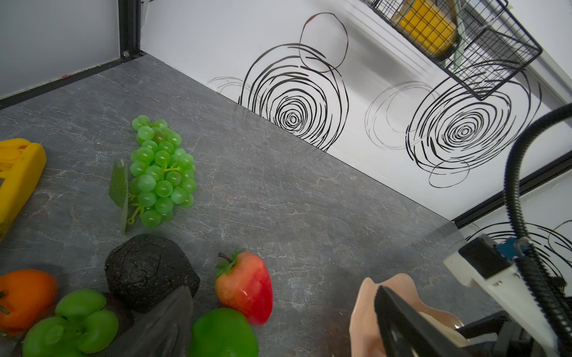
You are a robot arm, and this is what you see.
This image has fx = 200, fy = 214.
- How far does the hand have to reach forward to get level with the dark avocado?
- 5.8 cm
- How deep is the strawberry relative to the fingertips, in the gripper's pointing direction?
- 7.8 cm
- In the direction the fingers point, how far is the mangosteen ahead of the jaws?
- 1.7 cm
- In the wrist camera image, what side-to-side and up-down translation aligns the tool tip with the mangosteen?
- 13.3 cm left, then 4.4 cm down
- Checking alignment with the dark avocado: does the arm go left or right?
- left
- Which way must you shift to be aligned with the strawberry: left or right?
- left
